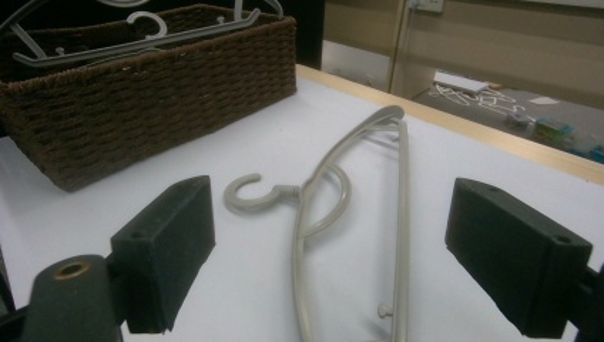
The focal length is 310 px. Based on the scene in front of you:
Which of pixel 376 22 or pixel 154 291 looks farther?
pixel 376 22

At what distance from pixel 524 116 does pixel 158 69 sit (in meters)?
2.071

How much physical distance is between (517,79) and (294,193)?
1.522 meters

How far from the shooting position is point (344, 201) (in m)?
0.305

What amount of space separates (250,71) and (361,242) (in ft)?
0.997

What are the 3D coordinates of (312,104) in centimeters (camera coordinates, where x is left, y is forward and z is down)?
(-1.9, 52.0, -11.1)

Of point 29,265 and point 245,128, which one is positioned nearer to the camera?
point 29,265

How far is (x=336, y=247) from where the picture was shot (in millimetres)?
282

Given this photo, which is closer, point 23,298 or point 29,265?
point 23,298

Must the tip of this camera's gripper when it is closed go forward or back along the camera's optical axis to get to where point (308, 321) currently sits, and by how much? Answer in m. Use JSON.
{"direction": "forward", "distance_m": 0.111}

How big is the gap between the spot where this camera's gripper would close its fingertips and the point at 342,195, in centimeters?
20.5

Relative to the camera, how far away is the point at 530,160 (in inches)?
15.10

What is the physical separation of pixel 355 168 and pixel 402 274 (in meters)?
0.165

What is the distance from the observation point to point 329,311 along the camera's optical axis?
0.234 meters

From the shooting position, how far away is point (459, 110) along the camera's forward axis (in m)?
1.948

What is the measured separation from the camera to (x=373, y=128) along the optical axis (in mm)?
424

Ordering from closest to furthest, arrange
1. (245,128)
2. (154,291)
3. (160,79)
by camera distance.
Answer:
(154,291) < (160,79) < (245,128)

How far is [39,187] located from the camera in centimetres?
34.9

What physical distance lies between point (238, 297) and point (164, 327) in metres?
0.188

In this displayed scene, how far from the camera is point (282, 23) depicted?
470 mm

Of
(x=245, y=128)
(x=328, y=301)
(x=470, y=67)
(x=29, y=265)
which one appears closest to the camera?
(x=328, y=301)

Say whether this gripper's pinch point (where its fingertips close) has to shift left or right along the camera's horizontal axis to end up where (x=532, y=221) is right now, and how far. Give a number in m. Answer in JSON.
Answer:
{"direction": "right", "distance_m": 0.044}

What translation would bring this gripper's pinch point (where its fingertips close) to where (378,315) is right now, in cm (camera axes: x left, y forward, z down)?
(-4.5, 10.3, 9.4)

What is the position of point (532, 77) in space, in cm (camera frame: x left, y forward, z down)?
(-101.5, 135.2, -41.1)

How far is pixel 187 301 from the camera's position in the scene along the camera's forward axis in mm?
241

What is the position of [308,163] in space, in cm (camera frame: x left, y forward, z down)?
(-0.9, 38.7, -1.0)

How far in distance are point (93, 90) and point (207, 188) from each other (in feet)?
1.009
